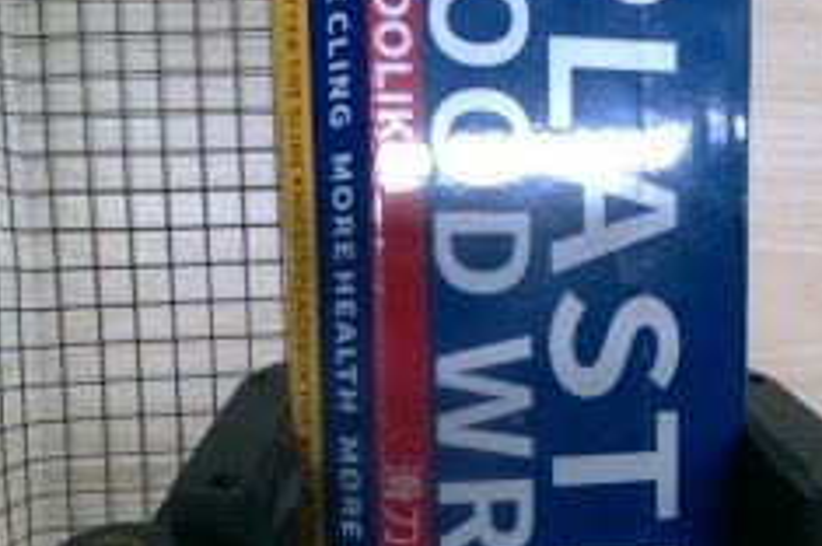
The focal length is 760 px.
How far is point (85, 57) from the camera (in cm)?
25.5
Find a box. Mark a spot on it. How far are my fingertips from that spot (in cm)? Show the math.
Where the fingertips would meet: pixel (491, 418), depth: about 11.4 cm
Box: pixel (512, 82), depth: about 7.5 cm
Ahead = object depth - fingertip depth = 7.5 - 11.4 = -3.9 cm
Right of the fingertips: about -0.1 cm
Down from the fingertips: about -3.6 cm
Distance = sqrt(ahead^2 + right^2 + down^2) = sqrt((-3.9)^2 + (-0.1)^2 + (-3.6)^2) = 5.3 cm
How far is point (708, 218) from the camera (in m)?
0.079
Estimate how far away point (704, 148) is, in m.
0.078
